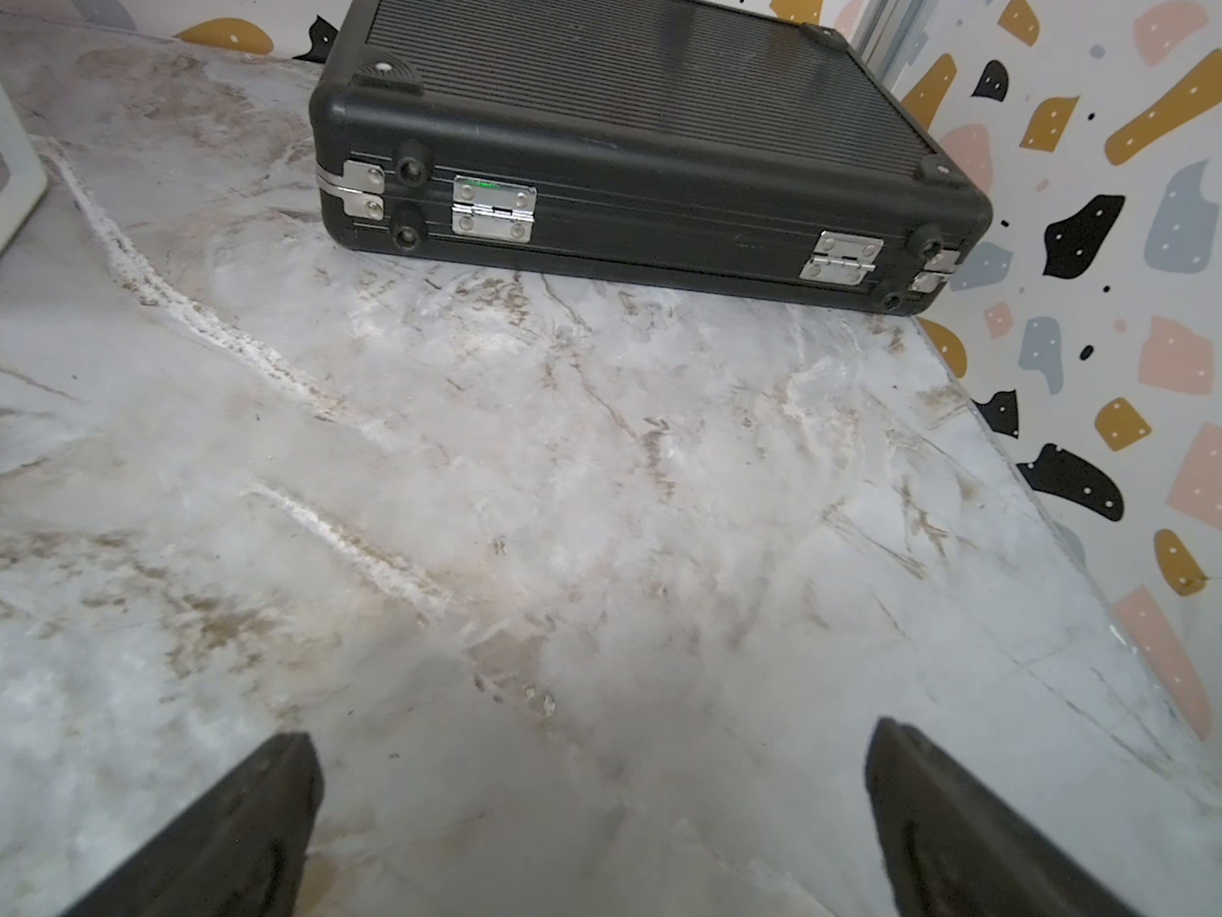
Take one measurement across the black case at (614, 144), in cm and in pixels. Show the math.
Real size ≈ 28.7 cm
Edges: (320, 75), (985, 232)
Size in the image = √((985 − 320)² + (232 − 75)²) = 683 px
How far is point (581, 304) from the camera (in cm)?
25.9
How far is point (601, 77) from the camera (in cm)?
26.4
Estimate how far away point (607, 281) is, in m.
0.270
